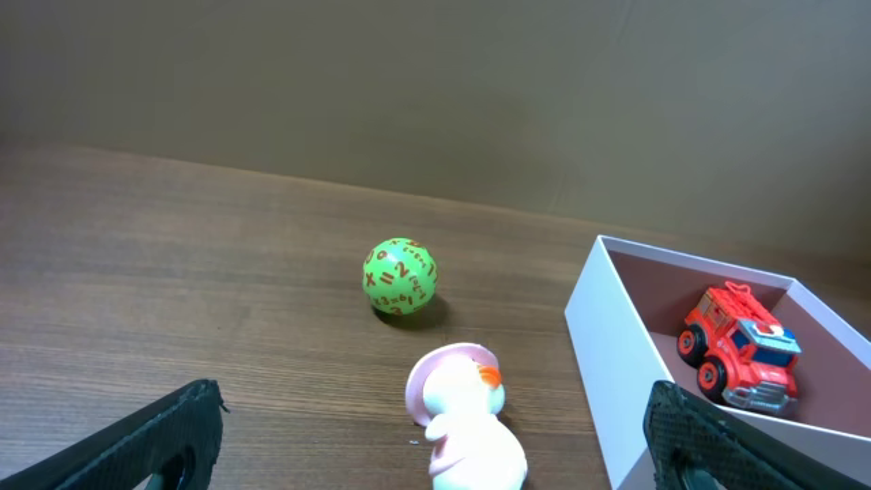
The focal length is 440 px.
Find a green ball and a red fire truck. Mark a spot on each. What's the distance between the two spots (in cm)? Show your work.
Green ball: at (400, 270), depth: about 35.2 cm
Red fire truck: at (736, 342), depth: about 35.4 cm
Offset across the image: about 27.8 cm
Depth offset = 35.4 - 35.2 = 0.2 cm
Straight-line distance = sqrt(offset across the image^2 + depth offset^2) = sqrt(27.8^2 + 0.2^2) = 27.8 cm
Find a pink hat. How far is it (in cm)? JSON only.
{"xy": [467, 349], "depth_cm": 29.6}
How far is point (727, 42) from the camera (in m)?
0.546
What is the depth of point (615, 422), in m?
0.284
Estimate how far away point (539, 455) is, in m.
0.291
